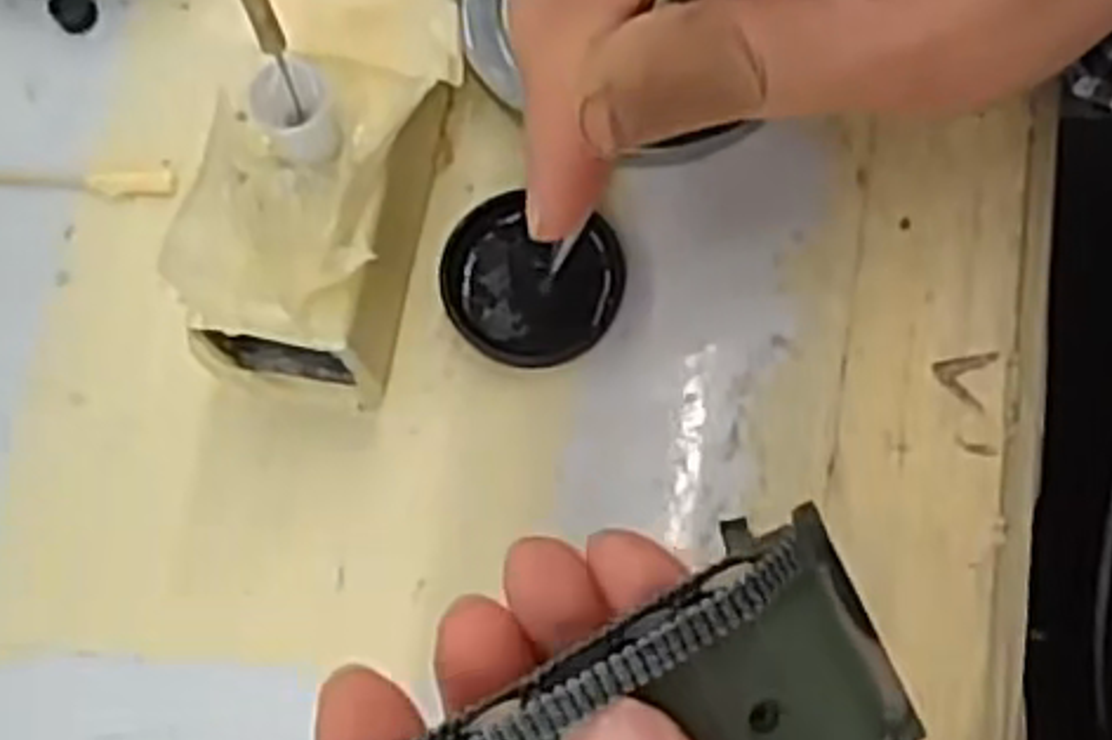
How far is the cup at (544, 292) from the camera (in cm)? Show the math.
Endpoints: (437, 280), (626, 280)
Physical size ≈ 3.8 cm
Apparent size = 626 − 437 = 189 px
Focal length ≈ 1360 px
Depth = focal length × physical size ÷ apparent size = 1360 × 3.8 ÷ 189 = 27.3 cm
